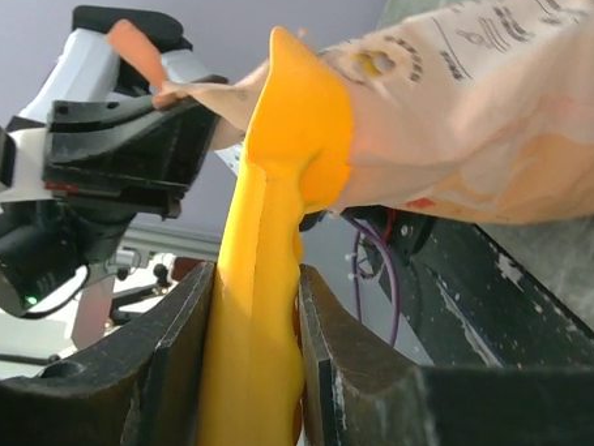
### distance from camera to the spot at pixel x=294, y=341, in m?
0.117 meters

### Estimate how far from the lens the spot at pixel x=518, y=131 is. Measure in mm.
233 millimeters

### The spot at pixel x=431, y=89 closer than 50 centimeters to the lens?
yes

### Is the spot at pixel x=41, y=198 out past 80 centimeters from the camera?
no

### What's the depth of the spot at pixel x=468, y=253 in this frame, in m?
0.443 meters

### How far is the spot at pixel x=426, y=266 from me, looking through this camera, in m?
0.499 meters

